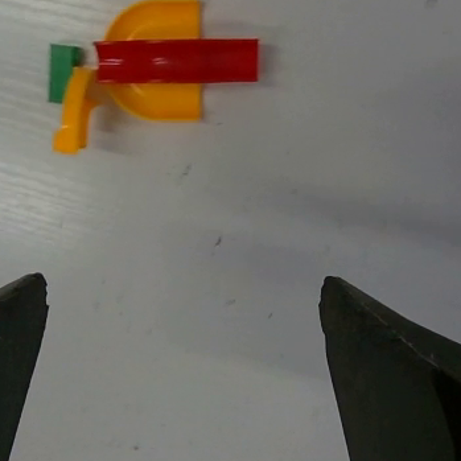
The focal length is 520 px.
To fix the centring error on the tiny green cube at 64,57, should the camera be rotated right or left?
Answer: Left
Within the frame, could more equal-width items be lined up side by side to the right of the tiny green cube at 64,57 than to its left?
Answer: Yes
